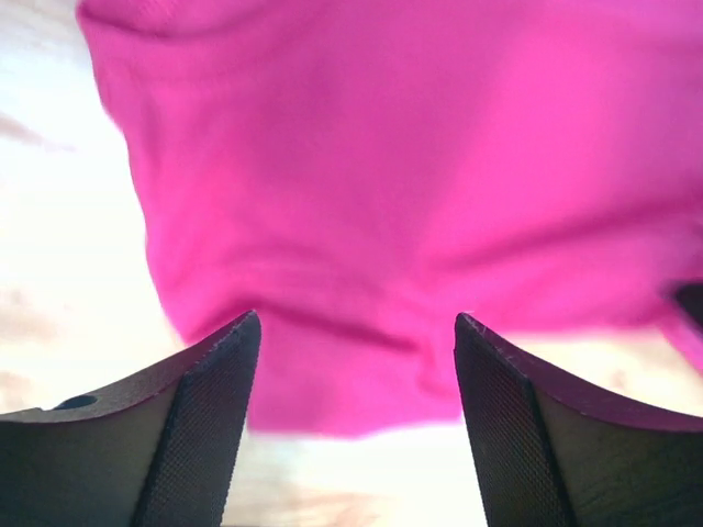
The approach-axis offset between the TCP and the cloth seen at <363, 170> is 111mm.
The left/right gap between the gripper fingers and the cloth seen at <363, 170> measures 3mm right.
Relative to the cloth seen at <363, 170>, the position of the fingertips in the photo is lower.
